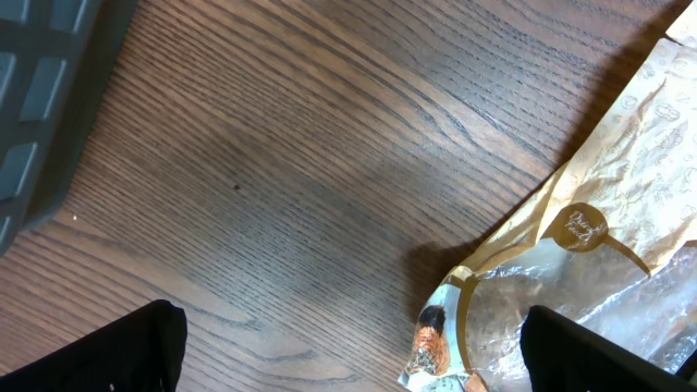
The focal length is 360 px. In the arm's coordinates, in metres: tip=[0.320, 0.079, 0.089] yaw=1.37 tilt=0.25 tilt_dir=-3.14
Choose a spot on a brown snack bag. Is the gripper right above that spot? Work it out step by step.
Brown snack bag: at (586, 256)
Going straight down, the gripper lands at: (358, 221)
Error right in the image ≈ 0.105 m
Error up in the image ≈ -0.005 m
Image right, in the arm's axes = (cos(yaw), sin(yaw)) = (cos(1.37), sin(1.37)) = (0.199, 0.980)
Image up, in the arm's axes = (-sin(yaw), cos(yaw)) = (-0.980, 0.199)
Move = error right * image right + error up * image up = 0.105 * (0.199, 0.980) + (-0.005) * (-0.980, 0.199) = (0.026, 0.102) m
Goal = tip + move = (0.320, 0.079) + (0.026, 0.102) = (0.346, 0.181) m
Length of the move = sqrt(0.026^2 + 0.102^2) = 0.105 m
Lined up (within 0.02 m)? 0.105 >= 0.02, so no
